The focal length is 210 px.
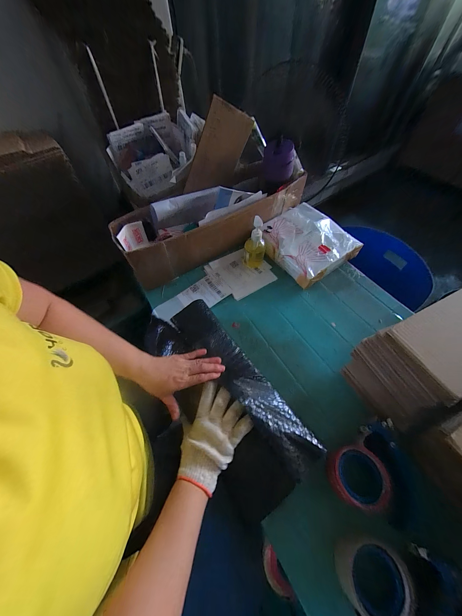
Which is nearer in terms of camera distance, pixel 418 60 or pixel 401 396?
pixel 401 396

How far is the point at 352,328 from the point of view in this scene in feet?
1.77

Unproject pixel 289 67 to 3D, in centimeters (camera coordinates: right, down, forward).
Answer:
(19.9, -82.6, 72.1)

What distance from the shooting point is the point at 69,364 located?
196mm

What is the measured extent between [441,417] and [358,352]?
0.518ft

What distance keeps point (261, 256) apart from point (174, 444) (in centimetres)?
83.5

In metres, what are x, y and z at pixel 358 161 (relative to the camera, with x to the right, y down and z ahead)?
(0.982, -1.122, 1.613)

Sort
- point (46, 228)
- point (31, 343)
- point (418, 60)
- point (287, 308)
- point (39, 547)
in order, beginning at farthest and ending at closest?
point (418, 60), point (46, 228), point (287, 308), point (31, 343), point (39, 547)

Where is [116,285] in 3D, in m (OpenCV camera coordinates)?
(-0.478, -0.094, 0.877)

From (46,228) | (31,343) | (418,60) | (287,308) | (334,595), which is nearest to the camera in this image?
(31,343)

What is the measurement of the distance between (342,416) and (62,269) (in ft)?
3.29

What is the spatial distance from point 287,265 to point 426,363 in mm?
379

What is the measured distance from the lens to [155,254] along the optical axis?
0.53 meters

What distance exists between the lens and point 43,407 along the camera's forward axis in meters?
0.16

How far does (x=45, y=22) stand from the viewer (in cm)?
46.6

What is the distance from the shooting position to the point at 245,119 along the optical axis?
495 millimetres

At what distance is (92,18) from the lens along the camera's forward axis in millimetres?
466

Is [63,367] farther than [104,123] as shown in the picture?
No

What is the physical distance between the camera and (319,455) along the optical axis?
342mm

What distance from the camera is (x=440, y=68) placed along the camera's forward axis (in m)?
1.42

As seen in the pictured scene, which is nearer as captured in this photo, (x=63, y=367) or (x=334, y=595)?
(x=63, y=367)

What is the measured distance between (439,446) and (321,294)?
0.38 metres

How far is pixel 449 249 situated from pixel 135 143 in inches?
88.66
